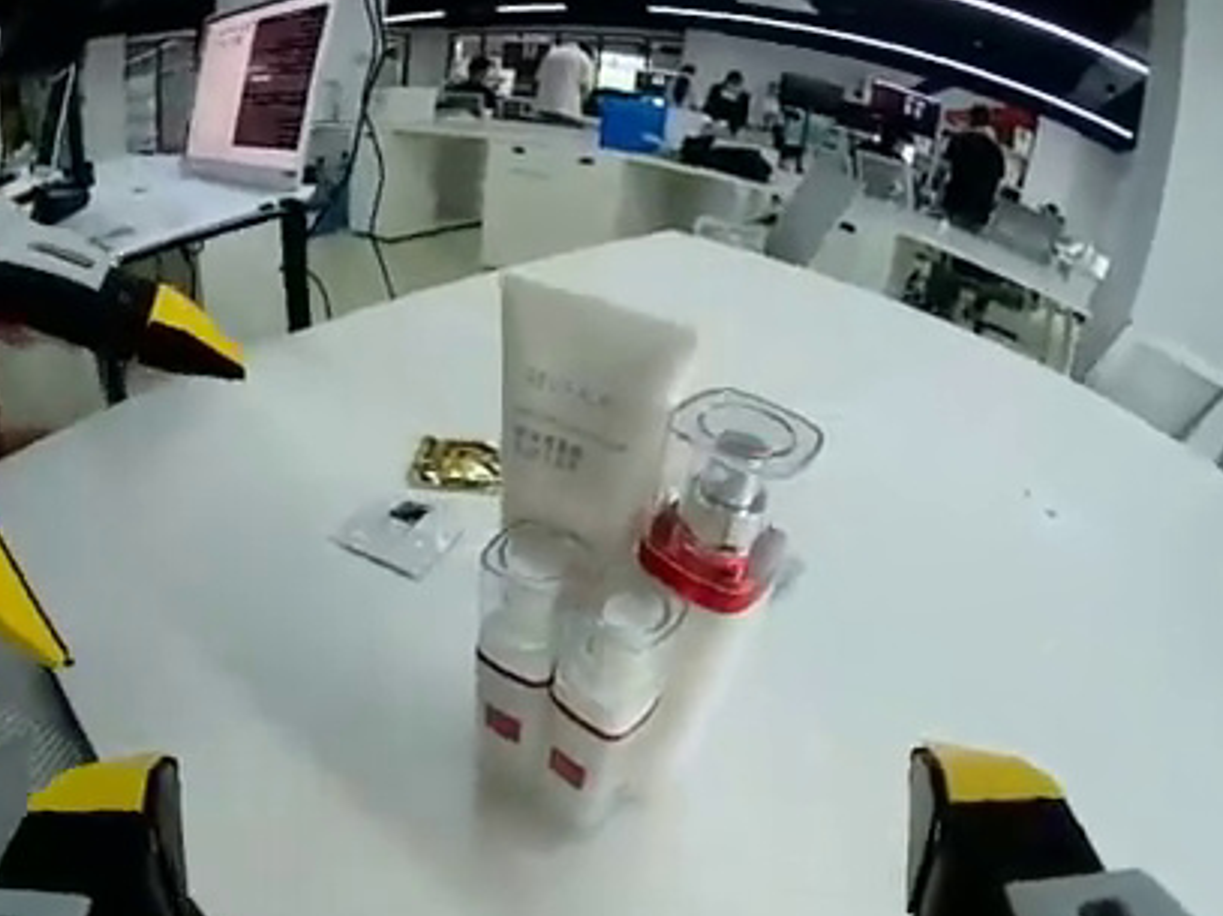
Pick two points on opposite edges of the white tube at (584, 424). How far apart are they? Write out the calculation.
Real span ~ 5.1 cm
Opposite edges: (501, 403), (662, 444)
Span in the image = sqrt((662 - 501)**2 + (444 - 403)**2) = 166 px
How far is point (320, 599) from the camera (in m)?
0.319
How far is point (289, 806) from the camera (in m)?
0.220
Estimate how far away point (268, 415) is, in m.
0.468
